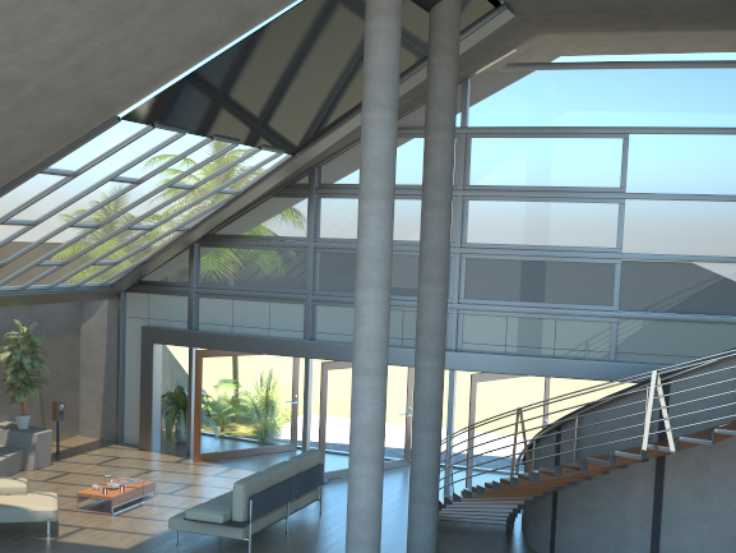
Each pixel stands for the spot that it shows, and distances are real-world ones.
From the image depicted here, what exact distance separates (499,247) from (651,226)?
228 centimetres

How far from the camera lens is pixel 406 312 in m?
18.3

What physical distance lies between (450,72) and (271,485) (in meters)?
5.68

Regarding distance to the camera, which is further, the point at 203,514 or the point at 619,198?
the point at 619,198

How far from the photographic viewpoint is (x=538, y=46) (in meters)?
18.1

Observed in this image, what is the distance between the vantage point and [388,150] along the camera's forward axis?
11.8 m

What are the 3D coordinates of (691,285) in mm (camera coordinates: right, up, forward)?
(4807, -145, 17103)

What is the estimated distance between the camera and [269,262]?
1933cm

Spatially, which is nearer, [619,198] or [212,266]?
[619,198]

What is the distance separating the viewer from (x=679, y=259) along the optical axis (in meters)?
17.1

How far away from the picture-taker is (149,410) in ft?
66.6

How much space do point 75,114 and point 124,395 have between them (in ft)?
32.2

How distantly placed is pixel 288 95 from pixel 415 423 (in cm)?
448

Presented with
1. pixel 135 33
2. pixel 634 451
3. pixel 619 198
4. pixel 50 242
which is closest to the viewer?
pixel 135 33

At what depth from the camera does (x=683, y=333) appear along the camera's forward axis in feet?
56.2

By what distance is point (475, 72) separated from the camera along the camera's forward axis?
1782 centimetres

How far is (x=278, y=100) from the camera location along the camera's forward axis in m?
14.7

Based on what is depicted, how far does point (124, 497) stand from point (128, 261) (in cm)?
478

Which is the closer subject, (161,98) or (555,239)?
(161,98)

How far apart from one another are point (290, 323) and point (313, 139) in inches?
138

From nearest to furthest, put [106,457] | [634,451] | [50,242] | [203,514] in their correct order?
1. [634,451]
2. [203,514]
3. [50,242]
4. [106,457]

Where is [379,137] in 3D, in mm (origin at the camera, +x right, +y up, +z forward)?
(113, 1420, 11758)

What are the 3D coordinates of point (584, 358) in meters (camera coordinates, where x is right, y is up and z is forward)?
(3.32, -1.26, 17.47)
